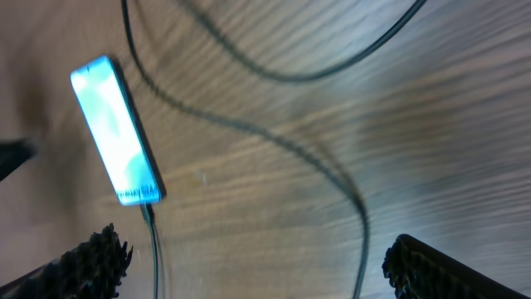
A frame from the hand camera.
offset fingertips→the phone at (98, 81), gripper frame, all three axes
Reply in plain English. 17.2 centimetres to the left, 1.9 centimetres up and 20.8 centimetres forward.
